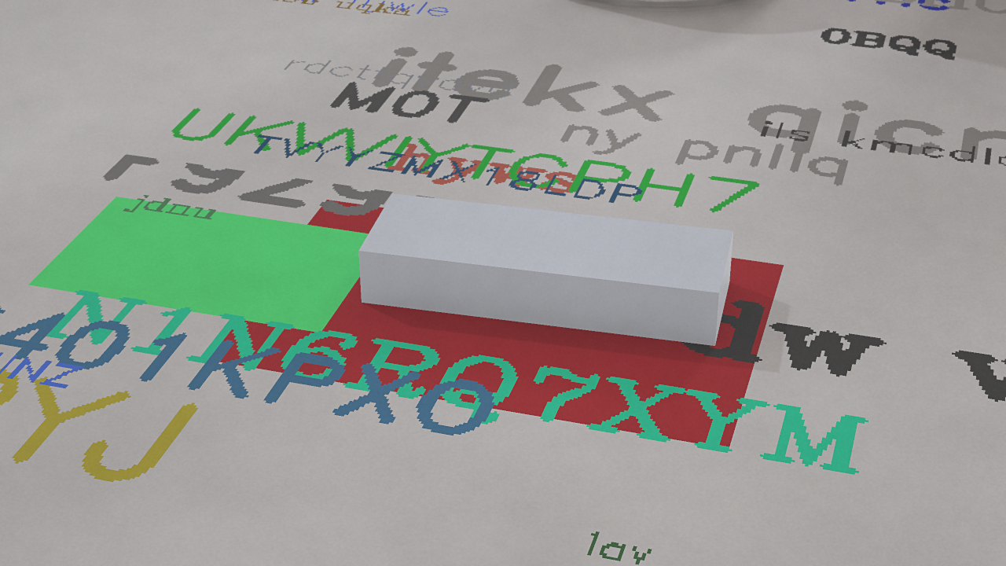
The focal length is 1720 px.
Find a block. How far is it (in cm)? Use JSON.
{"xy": [548, 268], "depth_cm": 40.7}
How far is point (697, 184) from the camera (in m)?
0.473
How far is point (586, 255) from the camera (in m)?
0.412
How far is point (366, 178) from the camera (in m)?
0.477
